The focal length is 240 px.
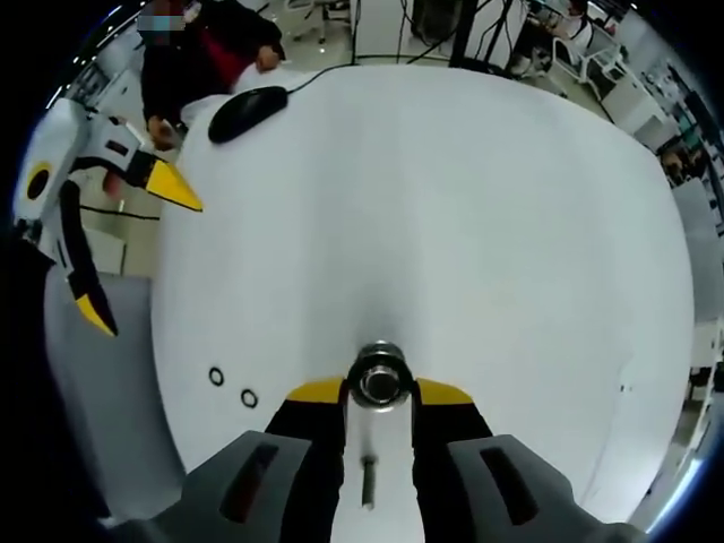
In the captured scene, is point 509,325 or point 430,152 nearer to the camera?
point 509,325

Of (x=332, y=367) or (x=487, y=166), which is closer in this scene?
(x=332, y=367)

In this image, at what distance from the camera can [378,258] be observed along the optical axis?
0.194 m

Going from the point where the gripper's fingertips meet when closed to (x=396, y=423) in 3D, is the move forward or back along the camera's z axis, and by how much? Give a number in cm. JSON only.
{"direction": "forward", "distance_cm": 4.5}

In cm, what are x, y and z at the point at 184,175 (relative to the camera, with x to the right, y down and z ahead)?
(-24.0, -13.1, 22.1)

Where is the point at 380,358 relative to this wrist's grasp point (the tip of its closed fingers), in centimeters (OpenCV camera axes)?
(0.2, -1.7, 0.2)

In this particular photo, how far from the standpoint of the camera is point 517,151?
0.689 feet

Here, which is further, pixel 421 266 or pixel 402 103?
pixel 402 103

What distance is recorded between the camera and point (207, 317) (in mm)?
190

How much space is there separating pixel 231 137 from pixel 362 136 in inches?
6.38

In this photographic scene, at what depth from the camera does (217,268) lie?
19.8 centimetres

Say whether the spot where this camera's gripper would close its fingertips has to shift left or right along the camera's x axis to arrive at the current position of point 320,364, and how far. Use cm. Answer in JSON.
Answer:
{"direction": "left", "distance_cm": 4.4}

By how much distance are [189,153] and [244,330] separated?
0.862ft

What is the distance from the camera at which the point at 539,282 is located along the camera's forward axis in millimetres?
186

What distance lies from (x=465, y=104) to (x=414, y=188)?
0.154m

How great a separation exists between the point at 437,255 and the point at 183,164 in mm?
338

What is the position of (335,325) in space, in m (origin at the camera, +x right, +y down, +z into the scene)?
(-0.028, 0.038, 0.186)

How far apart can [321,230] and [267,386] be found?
144 millimetres

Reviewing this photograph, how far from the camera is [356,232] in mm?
198

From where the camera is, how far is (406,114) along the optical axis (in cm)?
22.0

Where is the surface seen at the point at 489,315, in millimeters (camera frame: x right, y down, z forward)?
(100, 32, 183)

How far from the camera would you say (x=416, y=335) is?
183mm

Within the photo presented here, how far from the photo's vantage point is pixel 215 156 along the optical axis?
0.729ft

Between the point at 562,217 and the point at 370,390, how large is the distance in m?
0.259

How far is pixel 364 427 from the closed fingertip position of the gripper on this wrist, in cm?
7.8
